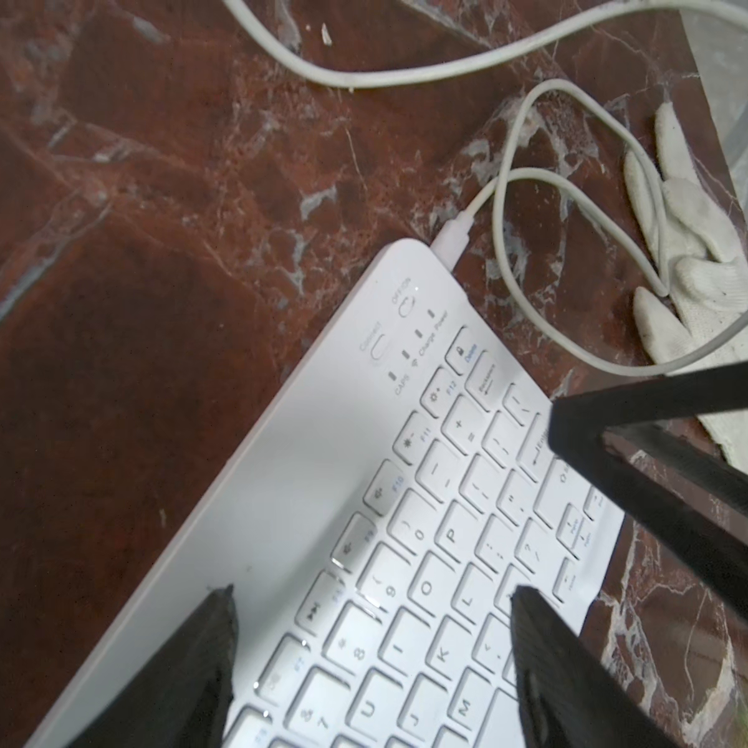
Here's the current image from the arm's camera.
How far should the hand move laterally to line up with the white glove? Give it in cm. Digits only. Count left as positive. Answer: -18.0
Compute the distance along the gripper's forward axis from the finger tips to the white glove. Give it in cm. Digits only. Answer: 15.4
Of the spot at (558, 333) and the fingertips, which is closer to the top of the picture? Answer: The spot at (558, 333).
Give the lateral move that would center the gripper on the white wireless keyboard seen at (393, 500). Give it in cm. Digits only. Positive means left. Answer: -0.7
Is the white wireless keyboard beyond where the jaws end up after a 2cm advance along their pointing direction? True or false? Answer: True.
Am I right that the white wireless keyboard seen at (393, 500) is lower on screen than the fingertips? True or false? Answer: False.
